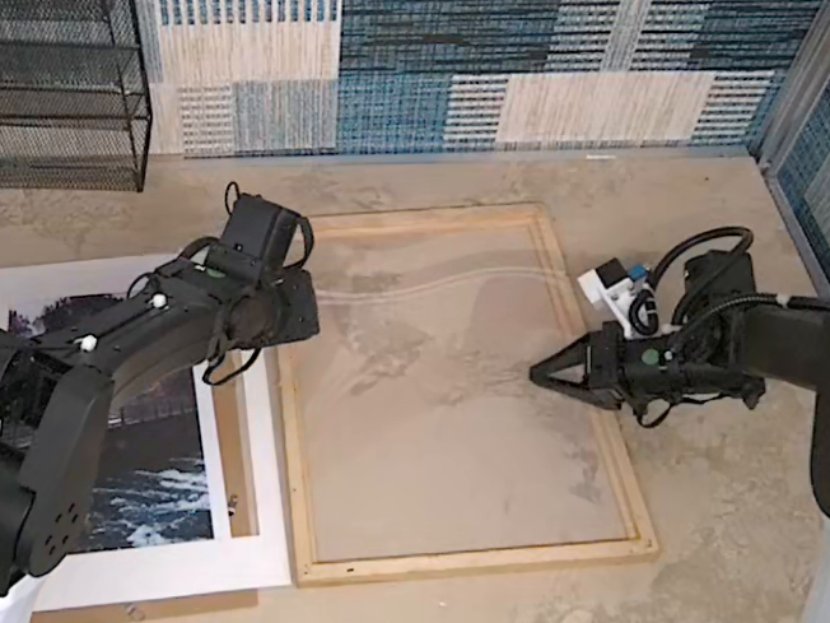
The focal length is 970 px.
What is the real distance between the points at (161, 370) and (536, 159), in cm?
73.1
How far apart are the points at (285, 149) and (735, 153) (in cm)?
58.9
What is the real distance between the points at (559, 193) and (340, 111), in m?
0.293
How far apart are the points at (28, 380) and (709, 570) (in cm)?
67.4
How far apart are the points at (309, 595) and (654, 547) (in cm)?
32.2
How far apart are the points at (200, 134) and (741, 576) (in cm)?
77.6
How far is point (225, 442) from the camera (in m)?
0.969
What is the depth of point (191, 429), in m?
0.987
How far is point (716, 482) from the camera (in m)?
0.960
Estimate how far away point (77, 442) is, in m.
0.559
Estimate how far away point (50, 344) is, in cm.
61.1
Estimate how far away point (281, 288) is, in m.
0.939
